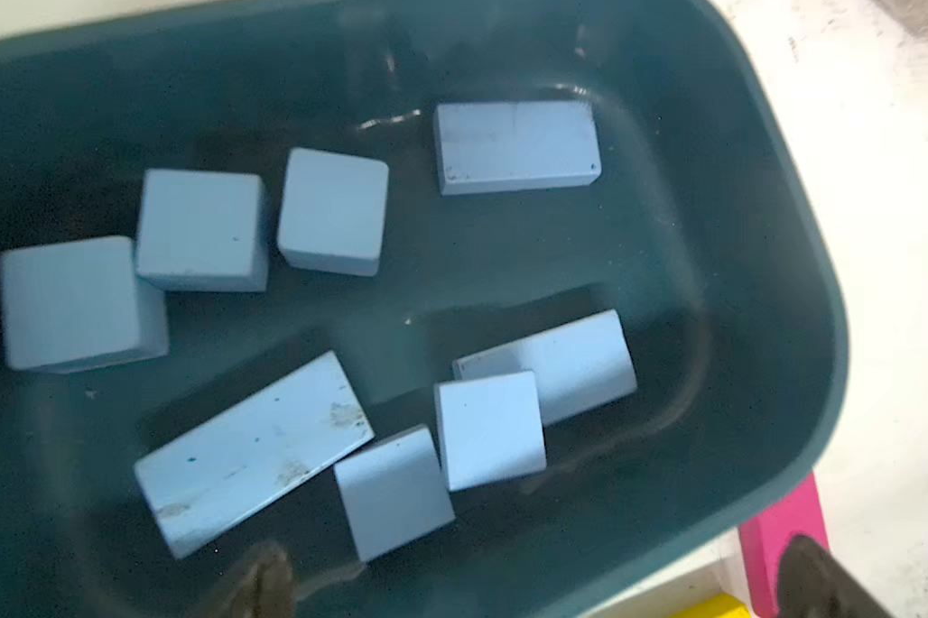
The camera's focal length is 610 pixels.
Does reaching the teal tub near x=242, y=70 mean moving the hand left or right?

left

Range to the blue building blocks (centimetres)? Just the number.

18.1

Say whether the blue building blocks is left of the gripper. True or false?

True

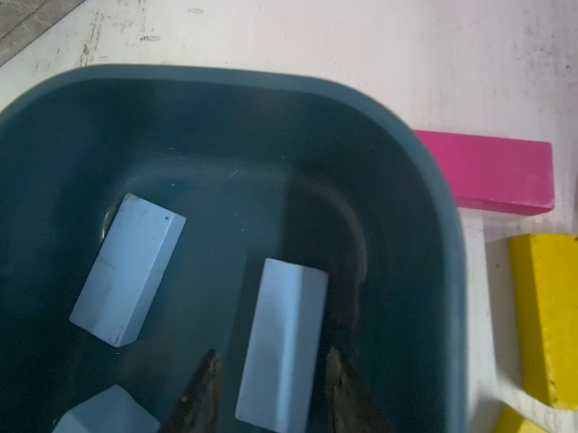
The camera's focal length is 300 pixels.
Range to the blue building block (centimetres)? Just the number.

12.5

